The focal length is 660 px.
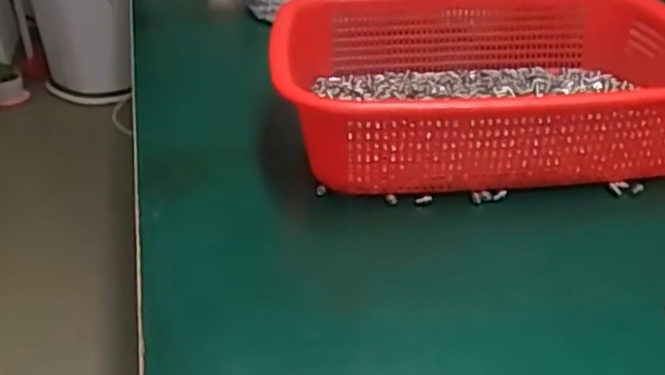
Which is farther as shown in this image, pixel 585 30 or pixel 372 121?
pixel 585 30

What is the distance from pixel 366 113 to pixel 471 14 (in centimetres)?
20.5

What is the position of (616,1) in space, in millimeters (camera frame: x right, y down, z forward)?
(221, -145, 494)

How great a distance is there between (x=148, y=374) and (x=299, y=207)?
0.139 m

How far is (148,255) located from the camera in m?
0.369

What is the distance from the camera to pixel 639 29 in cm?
48.1

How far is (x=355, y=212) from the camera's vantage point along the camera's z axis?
1.335 feet

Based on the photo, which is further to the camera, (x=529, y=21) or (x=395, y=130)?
(x=529, y=21)

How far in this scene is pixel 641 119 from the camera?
36.4 cm

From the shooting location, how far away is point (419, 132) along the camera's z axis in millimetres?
364

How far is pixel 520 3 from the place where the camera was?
0.515m

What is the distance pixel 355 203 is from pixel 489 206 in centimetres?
8.2

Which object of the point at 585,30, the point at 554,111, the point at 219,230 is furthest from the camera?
the point at 585,30

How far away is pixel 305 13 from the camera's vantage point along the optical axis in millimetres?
494

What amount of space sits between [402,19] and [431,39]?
0.098 ft

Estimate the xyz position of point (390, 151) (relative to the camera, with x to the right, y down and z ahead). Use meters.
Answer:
(0.033, -0.021, 0.377)

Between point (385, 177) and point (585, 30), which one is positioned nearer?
point (385, 177)

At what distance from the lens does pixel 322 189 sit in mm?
406

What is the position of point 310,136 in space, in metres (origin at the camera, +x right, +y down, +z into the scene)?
(-0.012, -0.028, 0.373)

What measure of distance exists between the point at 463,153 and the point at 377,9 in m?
0.189

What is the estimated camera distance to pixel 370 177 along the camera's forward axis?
39.1 centimetres

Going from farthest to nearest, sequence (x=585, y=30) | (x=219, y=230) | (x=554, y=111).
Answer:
(x=585, y=30) > (x=219, y=230) > (x=554, y=111)

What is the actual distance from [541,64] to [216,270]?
0.326 meters
